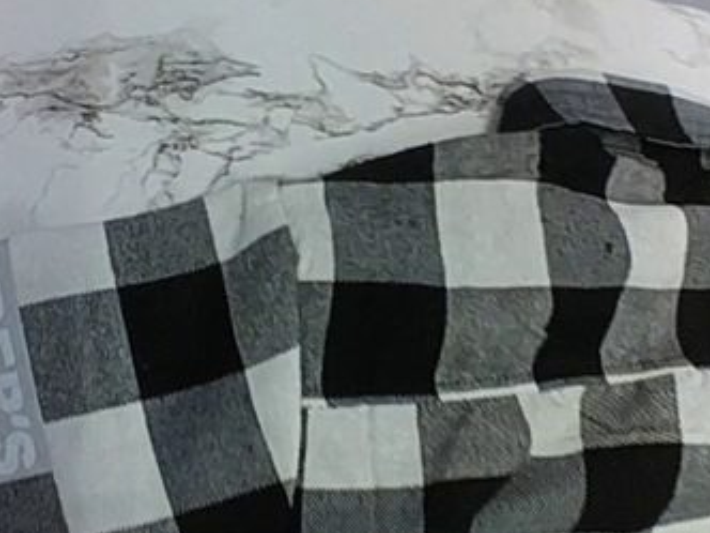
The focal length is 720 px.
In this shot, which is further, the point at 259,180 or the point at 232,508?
the point at 259,180

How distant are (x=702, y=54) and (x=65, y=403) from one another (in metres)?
0.351

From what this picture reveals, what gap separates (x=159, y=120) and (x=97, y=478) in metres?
0.126

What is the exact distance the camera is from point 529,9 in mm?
319

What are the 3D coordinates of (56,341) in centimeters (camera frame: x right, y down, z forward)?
(-9.8, 2.5, 22.3)

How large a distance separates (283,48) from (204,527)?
18.0 cm

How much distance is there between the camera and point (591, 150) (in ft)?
0.901

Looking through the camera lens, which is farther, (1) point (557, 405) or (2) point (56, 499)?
(1) point (557, 405)

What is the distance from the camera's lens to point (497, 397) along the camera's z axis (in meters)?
0.250

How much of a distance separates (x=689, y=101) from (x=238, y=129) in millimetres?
210

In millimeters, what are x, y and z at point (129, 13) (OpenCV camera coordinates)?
(-89, -97, 260)

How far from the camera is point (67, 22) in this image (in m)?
0.252

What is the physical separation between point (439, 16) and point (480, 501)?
0.202 m

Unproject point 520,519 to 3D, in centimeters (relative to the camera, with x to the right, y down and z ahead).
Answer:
(5.9, 9.2, 24.6)

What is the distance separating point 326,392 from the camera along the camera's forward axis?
23.5 centimetres

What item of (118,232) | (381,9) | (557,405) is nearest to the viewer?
(118,232)

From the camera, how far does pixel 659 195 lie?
295mm

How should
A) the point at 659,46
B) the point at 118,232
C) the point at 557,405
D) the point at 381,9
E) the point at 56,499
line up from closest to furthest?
1. the point at 56,499
2. the point at 118,232
3. the point at 557,405
4. the point at 381,9
5. the point at 659,46

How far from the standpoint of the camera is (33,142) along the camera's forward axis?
23.7 cm

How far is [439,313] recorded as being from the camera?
9.41 inches

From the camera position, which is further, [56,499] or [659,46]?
[659,46]

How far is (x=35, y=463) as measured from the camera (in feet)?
0.696

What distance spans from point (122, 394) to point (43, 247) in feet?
0.184
